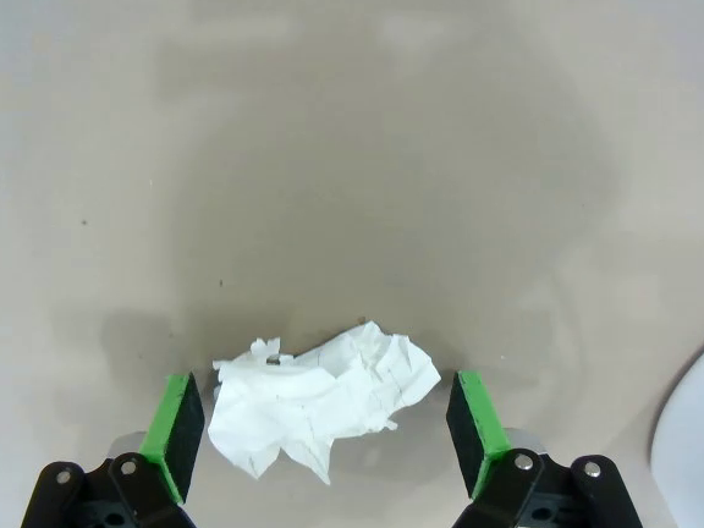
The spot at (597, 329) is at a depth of 14 centimeters.
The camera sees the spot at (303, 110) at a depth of 10 centimeters.
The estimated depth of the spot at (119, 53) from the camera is 9 centimeters.
